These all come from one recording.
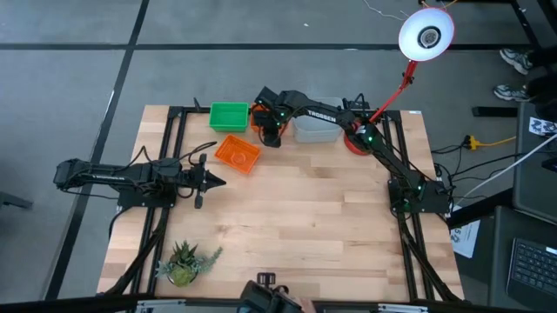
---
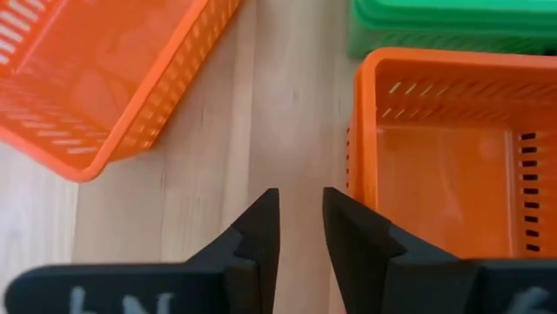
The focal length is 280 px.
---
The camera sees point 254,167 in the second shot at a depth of 164 millimeters.
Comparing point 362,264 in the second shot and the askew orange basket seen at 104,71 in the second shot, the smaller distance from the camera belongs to point 362,264 in the second shot.
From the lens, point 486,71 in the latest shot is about 100 millimeters away.
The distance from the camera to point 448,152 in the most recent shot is 158 millimeters.
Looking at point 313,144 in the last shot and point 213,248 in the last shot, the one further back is point 313,144 in the last shot.
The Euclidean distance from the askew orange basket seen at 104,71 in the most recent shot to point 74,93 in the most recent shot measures 20 millimeters.
